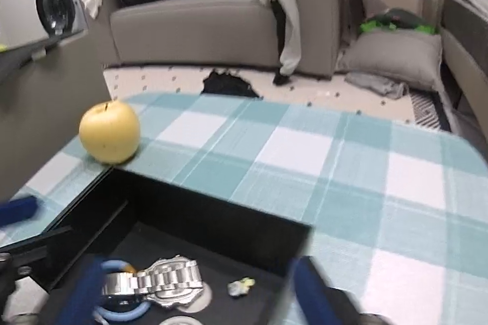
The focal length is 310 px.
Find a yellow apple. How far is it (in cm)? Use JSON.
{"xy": [108, 127], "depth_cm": 33.8}
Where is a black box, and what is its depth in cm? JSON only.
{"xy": [139, 220], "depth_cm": 29.3}
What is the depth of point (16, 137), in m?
0.409
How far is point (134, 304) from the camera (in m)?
0.225
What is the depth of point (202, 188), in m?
0.326
